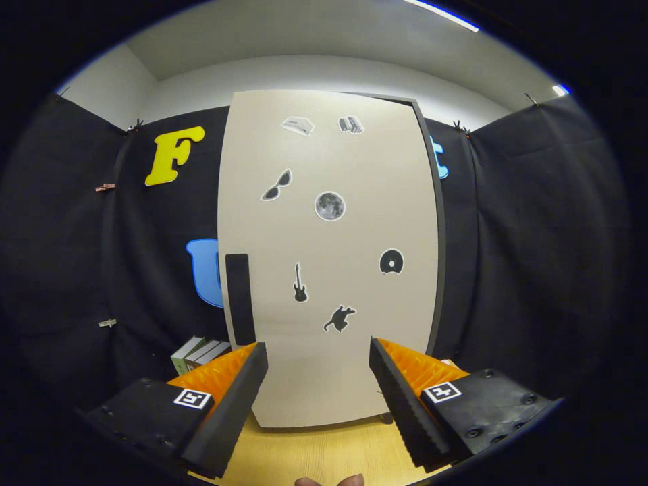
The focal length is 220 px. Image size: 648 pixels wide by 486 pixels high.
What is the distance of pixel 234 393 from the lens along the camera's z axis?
0.07m

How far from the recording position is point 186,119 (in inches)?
30.82

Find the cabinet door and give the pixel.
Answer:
(330, 256)

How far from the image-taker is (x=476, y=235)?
102.2 centimetres

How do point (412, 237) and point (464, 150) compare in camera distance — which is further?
point (464, 150)

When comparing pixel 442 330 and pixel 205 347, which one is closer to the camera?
pixel 205 347

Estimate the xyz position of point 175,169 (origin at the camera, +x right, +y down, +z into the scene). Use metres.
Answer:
(-0.641, -0.378, 0.762)

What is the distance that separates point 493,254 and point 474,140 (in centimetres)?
79.7

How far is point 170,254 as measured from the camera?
748 mm

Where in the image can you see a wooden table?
(316,452)

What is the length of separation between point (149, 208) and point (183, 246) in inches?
11.12

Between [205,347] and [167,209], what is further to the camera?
[167,209]

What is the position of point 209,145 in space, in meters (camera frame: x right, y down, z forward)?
(-0.491, -0.496, 0.785)

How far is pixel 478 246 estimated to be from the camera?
1.02m

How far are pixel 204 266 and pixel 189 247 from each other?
0.10 metres

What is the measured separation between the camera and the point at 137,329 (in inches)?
25.81

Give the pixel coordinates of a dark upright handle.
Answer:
(240, 299)

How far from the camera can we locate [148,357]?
0.65m

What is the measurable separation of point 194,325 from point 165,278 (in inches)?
10.02

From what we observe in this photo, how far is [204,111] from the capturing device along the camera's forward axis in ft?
2.62
